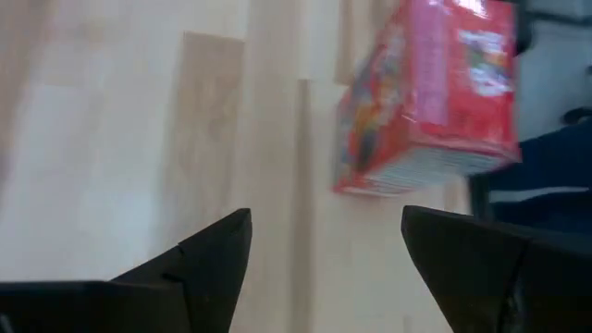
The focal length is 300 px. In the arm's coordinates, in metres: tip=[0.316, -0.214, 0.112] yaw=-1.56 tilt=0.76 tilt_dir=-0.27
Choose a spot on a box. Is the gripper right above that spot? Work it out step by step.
Box: pixel (430, 92)
Spot straight below the gripper: (275, 252)
Gap right in the image ≈ 0.038 m
Gap up in the image ≈ 0.048 m
Image right, in the arm's axes = (cos(yaw), sin(yaw)) = (cos(-1.56), sin(-1.56)) = (0.011, -1.000)
Image up, in the arm's axes = (-sin(yaw), cos(yaw)) = (1.000, 0.011)
Move = gap right · image right + gap up · image up = 0.038 · (0.011, -1.000) + 0.048 · (1.000, 0.011) = (0.048, -0.037) m
Goal = tip + move = (0.316, -0.214) + (0.048, -0.037) = (0.364, -0.251) m
Distance to move = √(0.048² + (-0.037)²) = 0.061 m
Lined up (within 0.02 m)? 0.061 ≥ 0.02, so no
